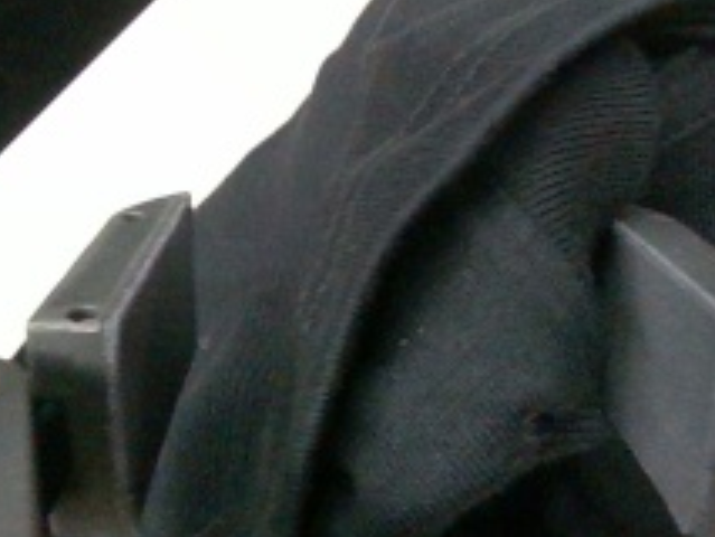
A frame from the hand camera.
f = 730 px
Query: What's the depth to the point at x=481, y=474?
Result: 75 mm.
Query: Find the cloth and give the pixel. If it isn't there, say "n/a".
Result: x=474, y=320
